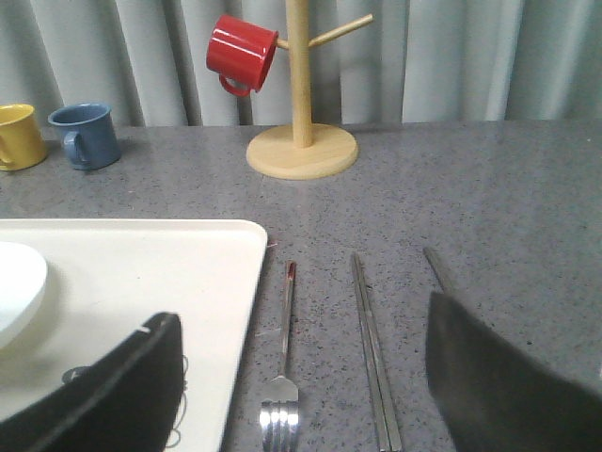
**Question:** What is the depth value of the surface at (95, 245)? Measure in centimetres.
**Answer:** 46.1 cm, roughly.

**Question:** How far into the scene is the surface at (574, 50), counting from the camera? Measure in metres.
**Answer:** Somewhere near 0.641 m.

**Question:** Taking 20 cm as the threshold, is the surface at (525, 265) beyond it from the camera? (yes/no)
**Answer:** Yes

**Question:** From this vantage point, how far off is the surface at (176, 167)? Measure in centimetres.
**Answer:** It's about 60.4 cm away.

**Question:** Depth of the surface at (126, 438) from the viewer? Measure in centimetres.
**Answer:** Maybe 8.3 cm.

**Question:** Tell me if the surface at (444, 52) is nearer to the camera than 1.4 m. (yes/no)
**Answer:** Yes

